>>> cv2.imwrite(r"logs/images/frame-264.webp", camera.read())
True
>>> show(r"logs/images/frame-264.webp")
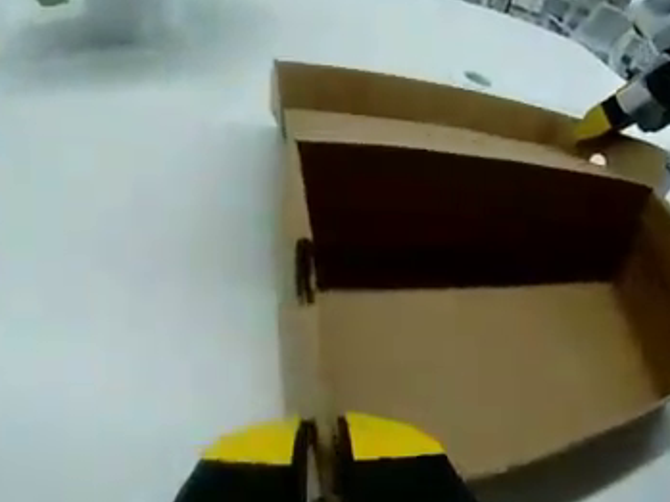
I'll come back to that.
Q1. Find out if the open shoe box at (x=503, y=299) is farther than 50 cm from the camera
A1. no

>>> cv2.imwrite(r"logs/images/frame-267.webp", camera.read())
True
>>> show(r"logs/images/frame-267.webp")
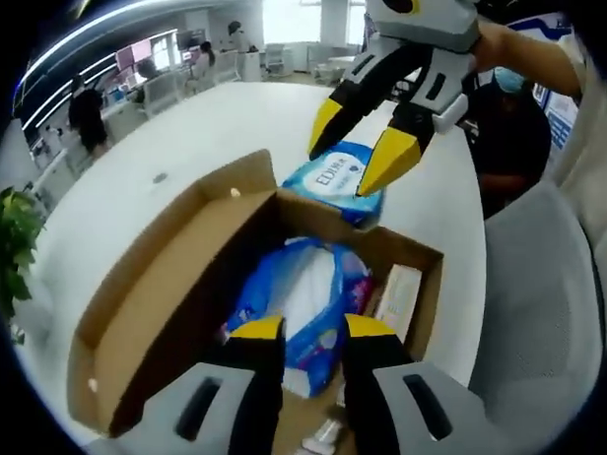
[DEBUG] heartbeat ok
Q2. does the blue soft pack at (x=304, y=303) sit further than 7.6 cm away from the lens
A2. yes

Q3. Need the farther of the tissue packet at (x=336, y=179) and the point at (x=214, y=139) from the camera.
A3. The point at (x=214, y=139) is further.

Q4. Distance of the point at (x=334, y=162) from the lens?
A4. It's roughly 29.6 cm from the lens.

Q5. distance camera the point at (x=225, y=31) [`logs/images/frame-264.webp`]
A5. About 47.9 cm from the camera.

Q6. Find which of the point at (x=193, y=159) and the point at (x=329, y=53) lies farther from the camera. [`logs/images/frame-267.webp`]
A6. The point at (x=329, y=53), it's more distant.

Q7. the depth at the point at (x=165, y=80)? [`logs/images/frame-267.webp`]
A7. It's roughly 146.5 cm from the lens.

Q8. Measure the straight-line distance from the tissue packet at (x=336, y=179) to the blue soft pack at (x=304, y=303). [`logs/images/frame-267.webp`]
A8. My estimate is 16.8 cm.

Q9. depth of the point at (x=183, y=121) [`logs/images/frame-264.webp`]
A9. Close to 33.0 cm.

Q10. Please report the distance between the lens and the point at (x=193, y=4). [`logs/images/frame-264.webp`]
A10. Its depth is about 54.9 cm.

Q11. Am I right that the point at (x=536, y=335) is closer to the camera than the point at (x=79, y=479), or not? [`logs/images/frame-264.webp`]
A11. no

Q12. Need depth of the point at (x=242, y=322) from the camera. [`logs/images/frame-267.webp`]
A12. It's 14.4 cm away.

